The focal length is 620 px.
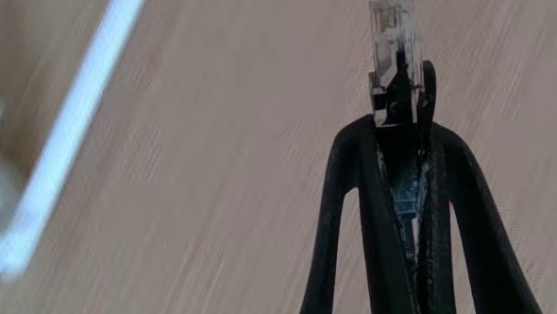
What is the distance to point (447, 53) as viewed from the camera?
0.945 feet

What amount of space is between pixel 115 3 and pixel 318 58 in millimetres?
101

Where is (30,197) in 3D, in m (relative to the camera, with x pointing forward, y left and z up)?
(0.298, 0.113, -0.019)

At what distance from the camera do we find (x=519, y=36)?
0.282 m

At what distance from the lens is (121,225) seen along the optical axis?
1.012 ft

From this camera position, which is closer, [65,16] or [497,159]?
[497,159]

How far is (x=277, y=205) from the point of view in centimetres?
29.2

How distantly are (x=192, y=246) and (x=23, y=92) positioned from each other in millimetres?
122

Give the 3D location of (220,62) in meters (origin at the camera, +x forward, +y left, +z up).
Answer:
(0.313, 0.028, 0.046)

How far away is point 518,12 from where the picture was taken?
0.284 meters

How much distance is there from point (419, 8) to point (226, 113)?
0.352ft

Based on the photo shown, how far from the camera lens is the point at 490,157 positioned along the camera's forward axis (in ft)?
0.901

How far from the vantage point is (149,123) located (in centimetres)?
31.5

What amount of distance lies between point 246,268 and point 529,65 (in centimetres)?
16.3

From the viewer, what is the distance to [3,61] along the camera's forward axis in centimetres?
33.9

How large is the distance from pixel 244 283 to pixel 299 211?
42 mm

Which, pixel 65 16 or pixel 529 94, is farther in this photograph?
pixel 65 16

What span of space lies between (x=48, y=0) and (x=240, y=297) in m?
0.187

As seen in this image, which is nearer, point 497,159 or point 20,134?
point 497,159

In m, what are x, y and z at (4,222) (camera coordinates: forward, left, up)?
(0.291, 0.122, -0.030)

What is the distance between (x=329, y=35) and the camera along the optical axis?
303 millimetres
